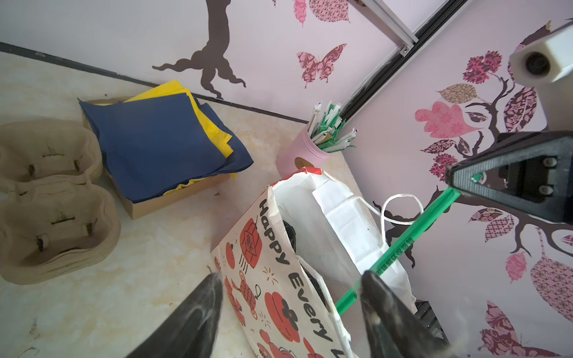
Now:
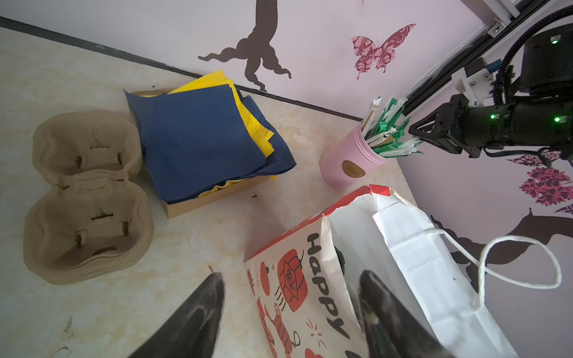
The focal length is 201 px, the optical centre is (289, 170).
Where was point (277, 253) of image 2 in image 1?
[238, 228]
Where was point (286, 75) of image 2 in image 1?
[240, 84]
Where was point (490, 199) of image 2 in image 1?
[412, 182]
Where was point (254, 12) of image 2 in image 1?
[206, 28]
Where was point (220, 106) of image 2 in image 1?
[179, 113]
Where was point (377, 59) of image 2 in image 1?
[320, 71]
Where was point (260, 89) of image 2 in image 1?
[217, 96]
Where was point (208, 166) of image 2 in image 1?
[171, 168]
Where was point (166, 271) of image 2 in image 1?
[134, 267]
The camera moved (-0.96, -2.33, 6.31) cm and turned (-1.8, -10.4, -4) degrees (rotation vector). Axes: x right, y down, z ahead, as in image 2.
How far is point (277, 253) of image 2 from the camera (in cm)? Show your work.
In image 1: (238, 228)
Lens distortion: small
With the camera's turn undone = (238, 228) rotated by (1.8, 10.4, 4) degrees = (272, 217)
Parallax in y = 217 - 253 = -36 px
Pixels from centre = 217 - 170 = 47 px
Depth = (focal length · move down - pixels from centre · move ahead) / parallax = (201 · (-2.33) - 47 · 6.31) / (-36) = (-468.33 - 296.57) / (-36) = -764.9 / (-36) = 21.2 cm
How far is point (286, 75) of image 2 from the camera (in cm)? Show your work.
In image 1: (240, 84)
Lens distortion: small, but non-square pixels can throw off triangulation
Estimated depth ≈ 59.9 cm
